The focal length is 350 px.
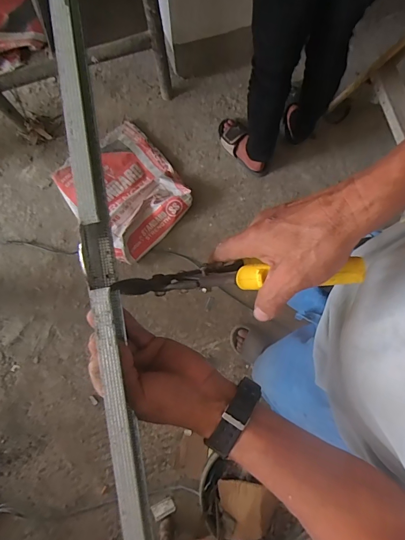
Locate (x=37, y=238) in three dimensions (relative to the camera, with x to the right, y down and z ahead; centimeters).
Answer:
(-67.6, -12.8, 142.3)

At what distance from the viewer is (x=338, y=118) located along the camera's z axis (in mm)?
1472

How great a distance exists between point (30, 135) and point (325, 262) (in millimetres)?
1525

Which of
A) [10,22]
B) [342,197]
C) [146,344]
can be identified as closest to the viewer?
[342,197]

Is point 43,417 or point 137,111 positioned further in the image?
point 137,111

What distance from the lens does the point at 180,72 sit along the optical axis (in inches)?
58.31

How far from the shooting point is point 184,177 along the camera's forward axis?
56.96 inches

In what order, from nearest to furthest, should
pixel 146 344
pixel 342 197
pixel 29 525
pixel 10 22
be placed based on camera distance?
pixel 342 197 → pixel 146 344 → pixel 29 525 → pixel 10 22

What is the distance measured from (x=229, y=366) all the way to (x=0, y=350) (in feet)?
2.929

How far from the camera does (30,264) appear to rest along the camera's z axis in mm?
1410

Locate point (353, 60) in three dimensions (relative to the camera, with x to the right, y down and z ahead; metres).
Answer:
(0.676, -0.938, 1.560)

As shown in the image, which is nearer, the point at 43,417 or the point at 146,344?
the point at 146,344

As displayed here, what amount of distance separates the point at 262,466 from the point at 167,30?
1450mm

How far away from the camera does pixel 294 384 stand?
0.587 metres

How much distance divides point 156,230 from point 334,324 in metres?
1.036

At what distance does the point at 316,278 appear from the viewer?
0.271 metres

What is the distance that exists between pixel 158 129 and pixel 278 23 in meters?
0.687

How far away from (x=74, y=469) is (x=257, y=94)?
1454 millimetres

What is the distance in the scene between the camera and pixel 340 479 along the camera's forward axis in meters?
0.303

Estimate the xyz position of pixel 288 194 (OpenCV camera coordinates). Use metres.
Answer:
(0.359, -0.316, 1.451)

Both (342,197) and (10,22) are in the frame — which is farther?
(10,22)

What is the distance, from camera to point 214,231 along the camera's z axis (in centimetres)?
142.9

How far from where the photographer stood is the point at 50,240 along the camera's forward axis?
1415 millimetres
